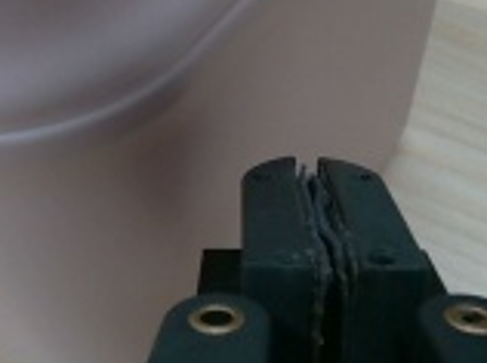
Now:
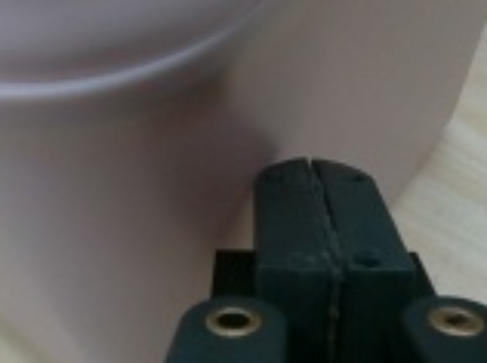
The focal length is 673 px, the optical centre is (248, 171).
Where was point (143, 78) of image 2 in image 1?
moved
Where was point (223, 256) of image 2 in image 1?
on the gripper
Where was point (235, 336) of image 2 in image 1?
on the gripper
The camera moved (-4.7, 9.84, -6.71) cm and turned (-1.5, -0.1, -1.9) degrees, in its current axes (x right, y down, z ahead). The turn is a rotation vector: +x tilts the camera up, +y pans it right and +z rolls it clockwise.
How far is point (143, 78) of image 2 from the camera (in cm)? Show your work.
Match in image 1: it moved, so can't triangulate
Depth ≈ 7.1 cm
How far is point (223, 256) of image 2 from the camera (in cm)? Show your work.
Match in image 1: it moves with the camera, so can't triangulate
Depth ≈ 9.1 cm
